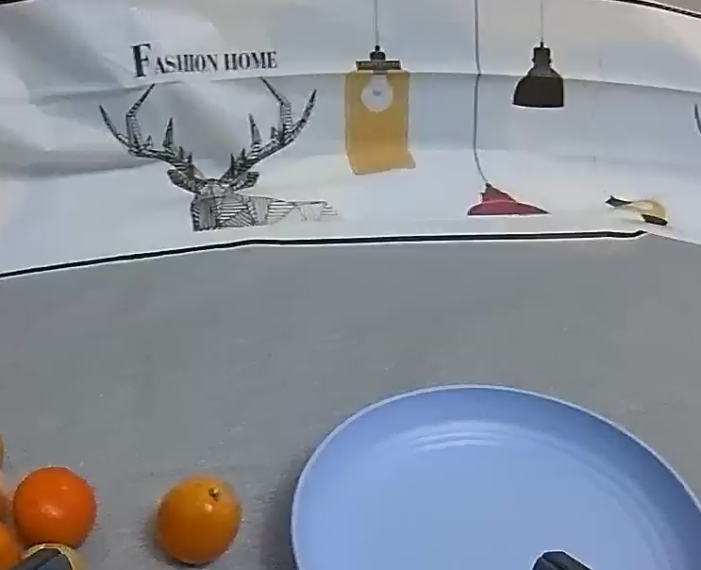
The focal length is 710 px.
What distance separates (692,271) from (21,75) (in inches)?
23.65

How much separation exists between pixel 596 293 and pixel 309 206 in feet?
0.804

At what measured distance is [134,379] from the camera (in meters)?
0.389

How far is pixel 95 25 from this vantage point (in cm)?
54.1

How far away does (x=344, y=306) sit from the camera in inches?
18.68

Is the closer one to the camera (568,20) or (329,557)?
(329,557)

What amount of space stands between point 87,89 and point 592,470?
0.486 m

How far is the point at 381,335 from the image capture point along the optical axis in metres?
0.449

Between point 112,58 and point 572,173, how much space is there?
45.6 centimetres

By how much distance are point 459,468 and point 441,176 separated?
367 mm

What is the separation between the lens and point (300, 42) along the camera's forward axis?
0.606 metres

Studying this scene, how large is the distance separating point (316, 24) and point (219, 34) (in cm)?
8.7

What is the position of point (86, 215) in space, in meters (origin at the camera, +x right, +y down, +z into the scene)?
(-0.215, -0.061, 0.550)

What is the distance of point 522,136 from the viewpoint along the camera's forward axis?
2.255 feet

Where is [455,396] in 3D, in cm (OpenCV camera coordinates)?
(5.6, 5.9, 36.9)

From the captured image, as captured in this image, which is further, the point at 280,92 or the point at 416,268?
the point at 280,92

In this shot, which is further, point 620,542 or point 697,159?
point 697,159

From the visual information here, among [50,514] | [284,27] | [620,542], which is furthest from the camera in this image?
[284,27]

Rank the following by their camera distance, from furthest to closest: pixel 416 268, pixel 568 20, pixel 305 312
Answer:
pixel 568 20, pixel 416 268, pixel 305 312

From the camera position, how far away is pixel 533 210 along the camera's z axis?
25.01 inches

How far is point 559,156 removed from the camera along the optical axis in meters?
0.701

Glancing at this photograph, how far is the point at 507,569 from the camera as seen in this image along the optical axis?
294 millimetres

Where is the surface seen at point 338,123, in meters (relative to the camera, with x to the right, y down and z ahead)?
(-0.010, -0.150, 0.640)
